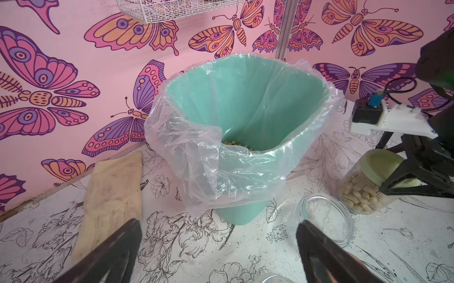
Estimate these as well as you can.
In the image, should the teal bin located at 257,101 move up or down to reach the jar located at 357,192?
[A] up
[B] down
[B] down
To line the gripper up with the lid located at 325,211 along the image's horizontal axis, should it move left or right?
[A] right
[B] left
[A] right
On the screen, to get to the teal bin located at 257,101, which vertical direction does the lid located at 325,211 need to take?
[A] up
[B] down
[A] up
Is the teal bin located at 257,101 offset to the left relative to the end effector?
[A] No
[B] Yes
[A] No
